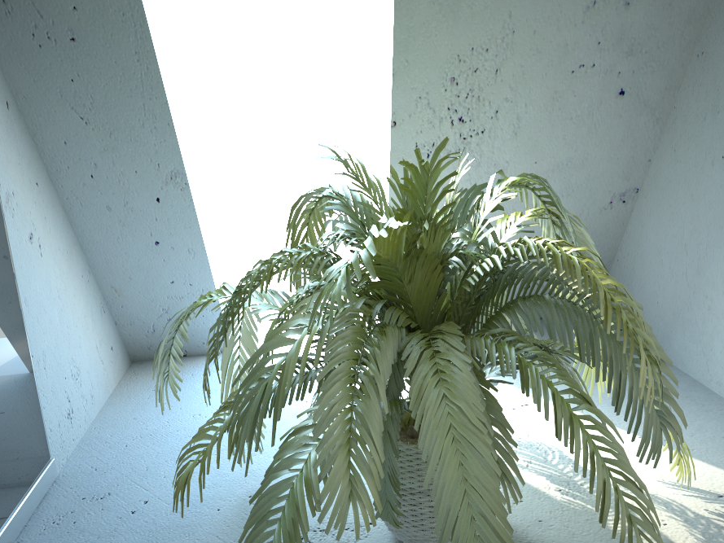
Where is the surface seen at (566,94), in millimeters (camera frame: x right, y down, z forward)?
(644, -559, 2282)

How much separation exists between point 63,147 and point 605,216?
1914mm

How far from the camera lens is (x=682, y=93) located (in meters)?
2.31

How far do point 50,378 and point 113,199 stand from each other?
620 millimetres

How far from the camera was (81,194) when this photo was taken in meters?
2.35

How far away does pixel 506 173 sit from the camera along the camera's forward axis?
98.7 inches

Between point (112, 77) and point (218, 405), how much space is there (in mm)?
1129

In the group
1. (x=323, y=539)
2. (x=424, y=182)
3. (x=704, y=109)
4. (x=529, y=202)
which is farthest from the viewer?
(x=529, y=202)

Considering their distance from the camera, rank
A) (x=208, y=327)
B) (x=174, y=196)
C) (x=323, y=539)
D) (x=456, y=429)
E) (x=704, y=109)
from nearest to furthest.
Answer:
1. (x=456, y=429)
2. (x=323, y=539)
3. (x=704, y=109)
4. (x=174, y=196)
5. (x=208, y=327)

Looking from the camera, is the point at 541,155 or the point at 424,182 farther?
the point at 541,155

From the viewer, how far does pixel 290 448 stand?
1184 mm

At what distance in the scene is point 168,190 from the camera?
2.38 meters

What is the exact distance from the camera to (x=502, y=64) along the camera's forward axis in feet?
7.12

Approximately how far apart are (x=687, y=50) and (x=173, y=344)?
1.75 m

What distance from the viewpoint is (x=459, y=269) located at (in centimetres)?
156

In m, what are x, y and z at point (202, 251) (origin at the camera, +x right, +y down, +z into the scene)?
(-0.58, -0.07, 2.61)

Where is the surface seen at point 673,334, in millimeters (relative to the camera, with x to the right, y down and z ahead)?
(1085, 221, 2506)

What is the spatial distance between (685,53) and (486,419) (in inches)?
62.7

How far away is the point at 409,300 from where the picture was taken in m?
1.45

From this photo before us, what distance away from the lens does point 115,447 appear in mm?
2238

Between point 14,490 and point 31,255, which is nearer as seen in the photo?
point 14,490

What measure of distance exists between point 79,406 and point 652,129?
2107 mm
